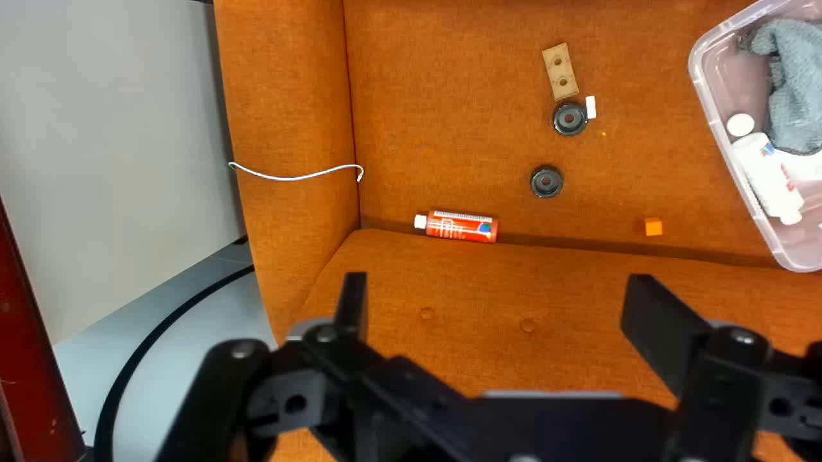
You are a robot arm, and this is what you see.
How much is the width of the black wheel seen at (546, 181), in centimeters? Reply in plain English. To fit around the black wheel seen at (546, 181), the fingers should spread 6.1 cm.
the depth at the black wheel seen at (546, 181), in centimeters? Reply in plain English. The black wheel seen at (546, 181) is at a depth of 90.4 cm.
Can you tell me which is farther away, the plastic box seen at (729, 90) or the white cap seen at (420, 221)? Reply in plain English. When the plastic box seen at (729, 90) and the white cap seen at (420, 221) are compared by camera distance, the farther is the white cap.
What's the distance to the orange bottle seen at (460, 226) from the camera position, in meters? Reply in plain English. The estimated depth of the orange bottle seen at (460, 226) from the camera is 0.958 m.
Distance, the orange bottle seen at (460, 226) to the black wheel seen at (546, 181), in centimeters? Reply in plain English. Straight-line distance, the orange bottle seen at (460, 226) to the black wheel seen at (546, 181): 18.9 cm.
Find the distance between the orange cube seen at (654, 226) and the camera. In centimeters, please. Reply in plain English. The orange cube seen at (654, 226) sits 88.6 cm from the camera.
